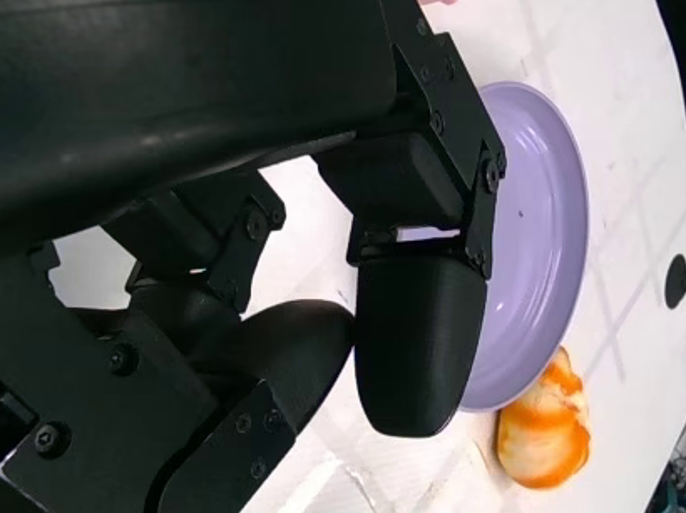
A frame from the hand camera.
Any idea how far pixel (173, 309) is from the plate located at (539, 246)? Tell me briefly.

37 cm or so.

What's the depth of the orange plush located at (546, 428) in this frame? Tell me briefly.

43 cm or so.

Seen from the camera, which is farther off, pixel (457, 505) or pixel (22, 298)? Answer in a sentence.

Pixel (457, 505) is more distant.

Check whether the distance from the camera to pixel (638, 281) exceeds 100 cm. Return a boolean.

False

Of the two, the plate located at (539, 246) and pixel (462, 343), which is closest to the camera? Tell me briefly.

pixel (462, 343)

What's the front-to-back distance from pixel (124, 502) to pixel (173, 309), relative to the camera? Tell me briefly.

by 3 cm

